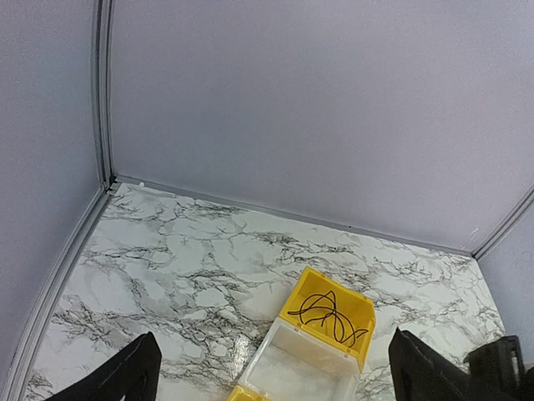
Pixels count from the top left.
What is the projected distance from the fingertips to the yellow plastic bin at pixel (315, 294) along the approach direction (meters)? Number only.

0.304

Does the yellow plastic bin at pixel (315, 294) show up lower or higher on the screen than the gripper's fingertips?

higher

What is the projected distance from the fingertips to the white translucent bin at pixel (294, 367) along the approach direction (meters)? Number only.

0.205

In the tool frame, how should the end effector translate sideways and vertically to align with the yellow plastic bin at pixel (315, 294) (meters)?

0.074 to the right, 0.251 down

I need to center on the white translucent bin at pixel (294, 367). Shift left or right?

right

